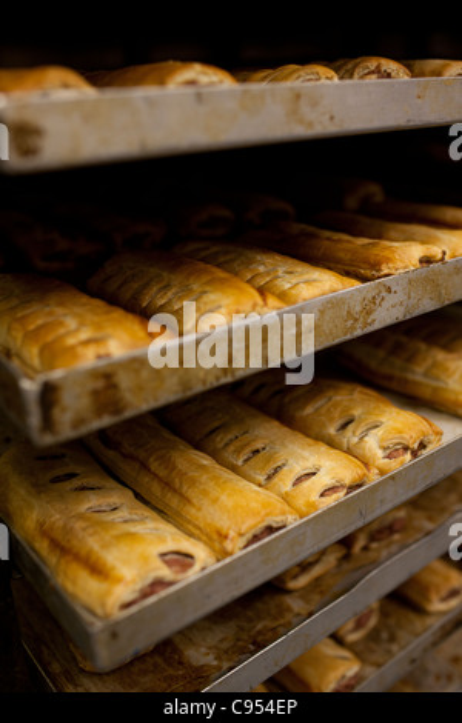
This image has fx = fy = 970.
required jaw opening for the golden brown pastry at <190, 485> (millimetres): 41
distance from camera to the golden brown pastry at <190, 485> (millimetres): 552
